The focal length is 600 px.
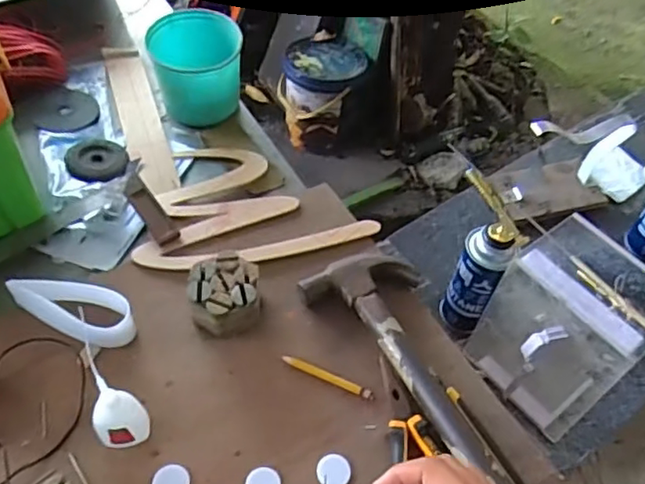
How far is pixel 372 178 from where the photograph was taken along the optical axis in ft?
5.603

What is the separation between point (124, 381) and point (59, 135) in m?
0.381

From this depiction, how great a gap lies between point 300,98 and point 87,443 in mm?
1173

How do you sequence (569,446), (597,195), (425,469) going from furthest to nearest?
(597,195)
(569,446)
(425,469)

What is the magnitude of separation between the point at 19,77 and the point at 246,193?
1.253 feet

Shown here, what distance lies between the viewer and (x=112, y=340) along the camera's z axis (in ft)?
1.949

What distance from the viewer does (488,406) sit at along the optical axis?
57.0cm

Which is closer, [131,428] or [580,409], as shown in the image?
[131,428]

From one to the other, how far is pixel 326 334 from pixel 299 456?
13.0 centimetres

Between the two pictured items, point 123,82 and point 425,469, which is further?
point 123,82

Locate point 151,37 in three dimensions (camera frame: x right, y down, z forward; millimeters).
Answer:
(-222, -265, 778)

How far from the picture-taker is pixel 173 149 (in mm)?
798

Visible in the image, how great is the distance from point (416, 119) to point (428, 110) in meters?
0.058

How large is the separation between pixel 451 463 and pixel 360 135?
4.362ft

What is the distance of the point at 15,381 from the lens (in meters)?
0.578

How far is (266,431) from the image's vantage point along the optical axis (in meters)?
0.560

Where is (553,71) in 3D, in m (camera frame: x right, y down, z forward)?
(0.835, -0.615, 2.164)

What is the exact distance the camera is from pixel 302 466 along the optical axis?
1.766ft

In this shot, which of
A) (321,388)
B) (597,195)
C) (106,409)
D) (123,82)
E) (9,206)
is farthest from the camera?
(597,195)

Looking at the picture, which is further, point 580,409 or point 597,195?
point 597,195

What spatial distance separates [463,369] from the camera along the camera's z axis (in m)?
0.602

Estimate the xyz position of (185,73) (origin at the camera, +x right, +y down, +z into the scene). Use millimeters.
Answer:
(-169, -207, 736)

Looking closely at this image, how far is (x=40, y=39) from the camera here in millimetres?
866
